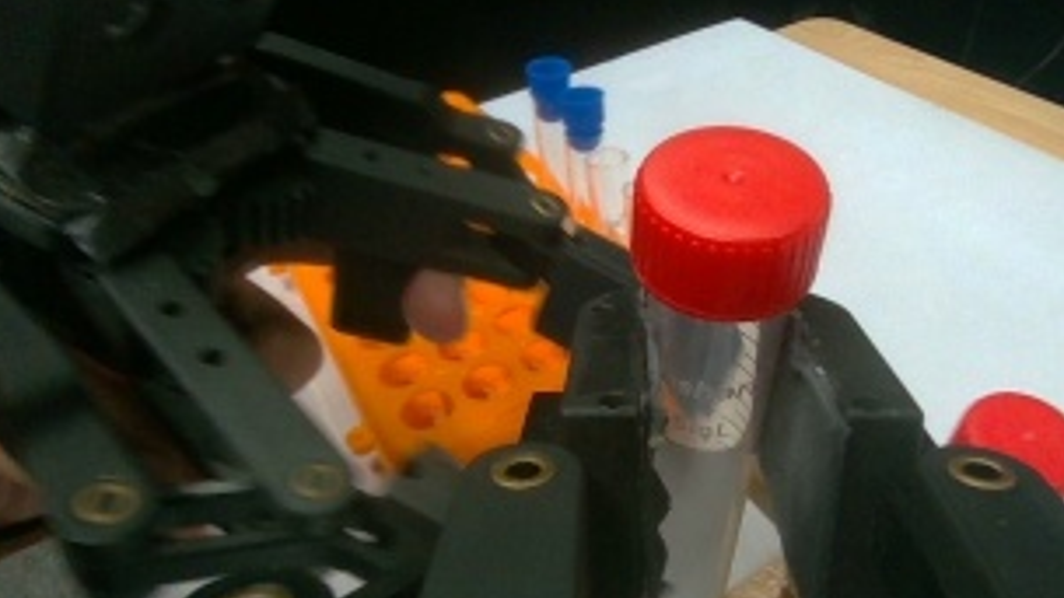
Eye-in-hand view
Poking the red cap located at [729, 183] so it moves away from the image's vertical centre line: left or right side?
Answer:
left
Which side of the red cap located at [729, 183], left or right from the camera's view, is farther from the blue cap located at [547, 71] for a hand to reach in?
Answer:
right
